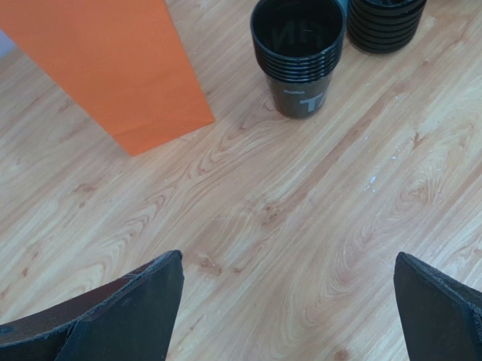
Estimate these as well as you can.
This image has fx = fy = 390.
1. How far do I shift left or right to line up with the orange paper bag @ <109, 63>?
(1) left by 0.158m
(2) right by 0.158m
1
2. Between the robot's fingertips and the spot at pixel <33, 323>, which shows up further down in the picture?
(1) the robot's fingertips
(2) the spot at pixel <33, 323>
2
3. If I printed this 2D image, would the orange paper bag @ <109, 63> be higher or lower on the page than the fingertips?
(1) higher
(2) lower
1
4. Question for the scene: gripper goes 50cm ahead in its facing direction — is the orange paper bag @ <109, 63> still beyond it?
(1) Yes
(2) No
2
